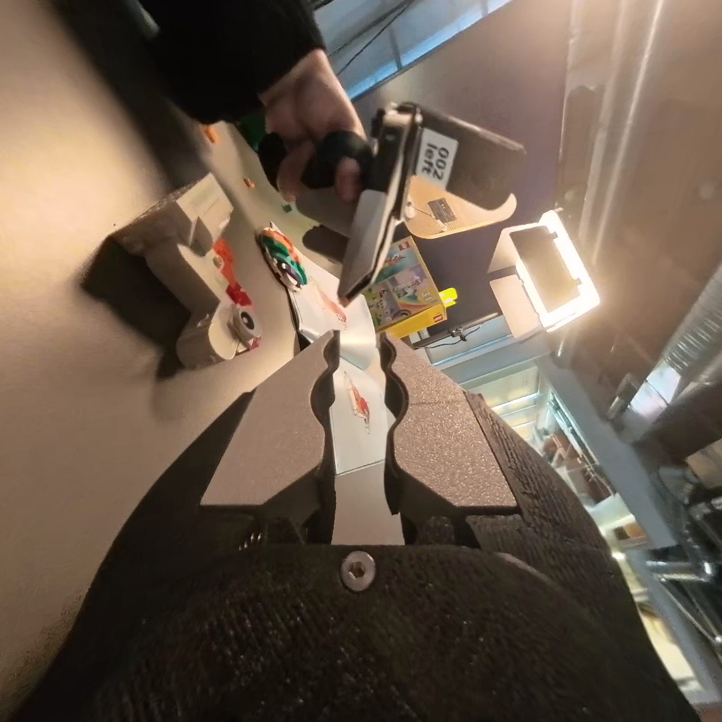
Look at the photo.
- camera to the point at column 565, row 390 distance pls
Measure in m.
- Its depth is about 4.843 m.
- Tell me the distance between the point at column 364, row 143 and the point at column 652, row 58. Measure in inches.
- Somewhere around 121.5 in.
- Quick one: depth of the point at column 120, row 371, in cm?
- Somewhere near 10.5 cm.
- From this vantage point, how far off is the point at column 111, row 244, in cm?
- Around 12.1 cm.
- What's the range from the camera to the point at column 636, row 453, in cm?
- 408.1 cm, roughly.
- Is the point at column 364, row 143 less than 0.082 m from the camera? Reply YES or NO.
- NO.
